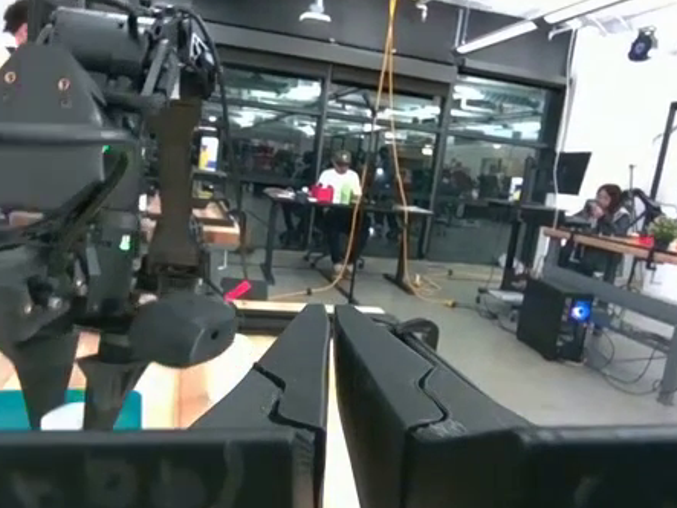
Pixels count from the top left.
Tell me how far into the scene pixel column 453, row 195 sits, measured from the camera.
Looks like 501.1 cm.
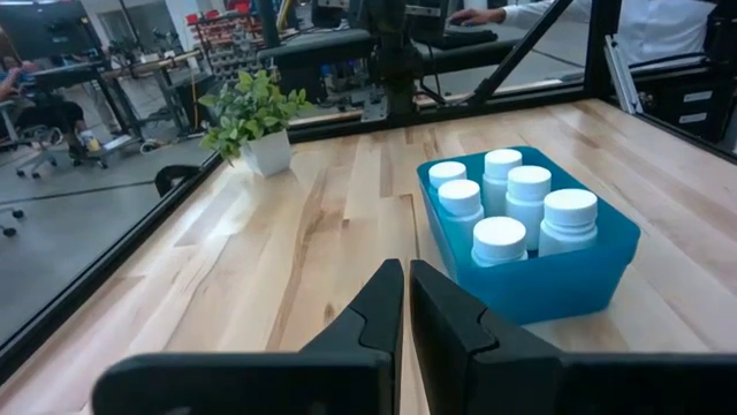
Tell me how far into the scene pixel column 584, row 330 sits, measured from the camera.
Looks like 26.4 cm.
